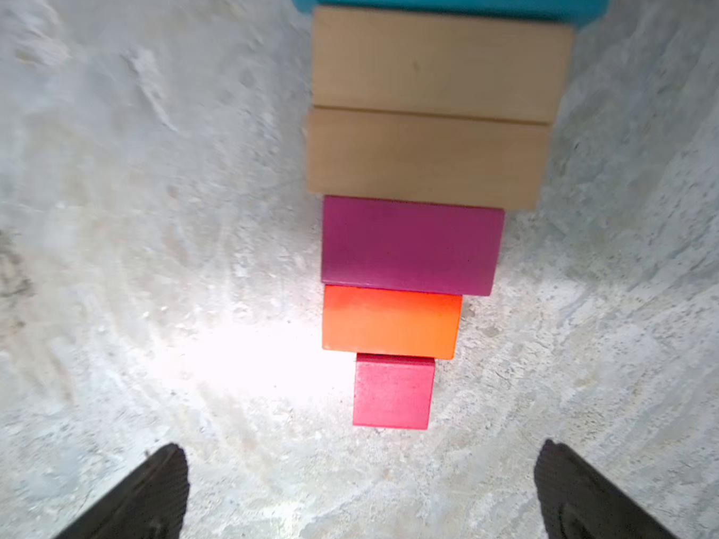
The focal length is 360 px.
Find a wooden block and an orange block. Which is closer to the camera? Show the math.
Wooden block: at (393, 60), depth ≈ 11.0 cm
Orange block: at (375, 321), depth ≈ 13.2 cm
Depths: 11.0 < 13.2
Answer: wooden block
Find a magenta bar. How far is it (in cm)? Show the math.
Location: (393, 244)
Opposite edges: (323, 239), (498, 253)
Span in pixels = √((498 - 323)² + (253 - 239)²) = 176 px
True span ≈ 6.1 cm
Depth = focal length × true span / span in pixels = 360 × 6.1 / 176 = 12.5 cm
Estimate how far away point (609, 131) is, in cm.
13.1
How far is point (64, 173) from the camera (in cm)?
13.2
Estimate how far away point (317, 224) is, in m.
0.138
